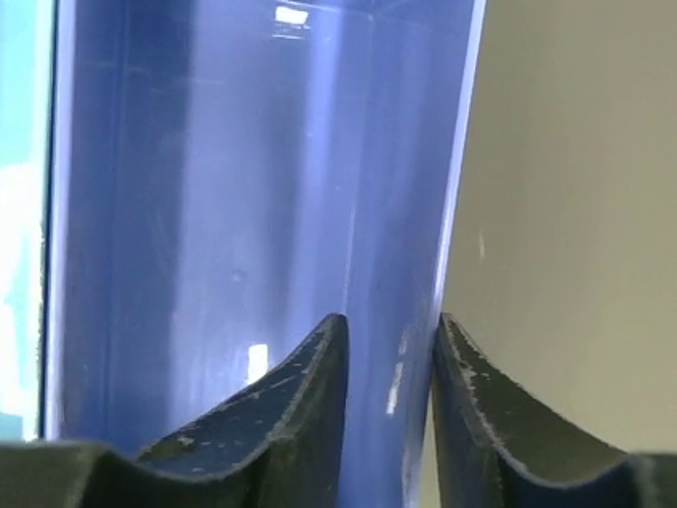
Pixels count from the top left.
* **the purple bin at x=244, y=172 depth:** 7 in
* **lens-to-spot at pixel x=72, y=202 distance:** 5 in
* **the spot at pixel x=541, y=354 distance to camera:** 9 in
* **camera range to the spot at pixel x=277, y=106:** 7 in
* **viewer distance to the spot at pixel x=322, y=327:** 5 in
